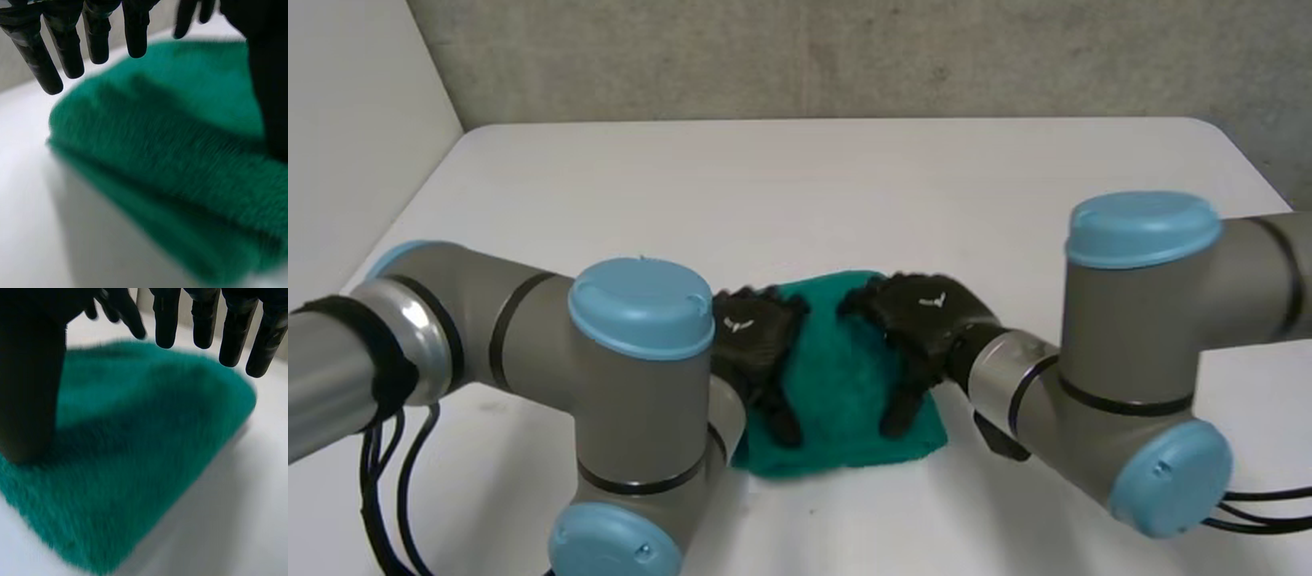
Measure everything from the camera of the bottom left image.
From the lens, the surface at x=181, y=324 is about 76 cm away.
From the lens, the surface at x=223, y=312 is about 64 cm away.
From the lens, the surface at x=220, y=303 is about 64 cm away.
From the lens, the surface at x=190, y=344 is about 56 cm away.
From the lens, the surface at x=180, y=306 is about 74 cm away.
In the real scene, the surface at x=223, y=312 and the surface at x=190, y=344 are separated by 19 cm, point to point.
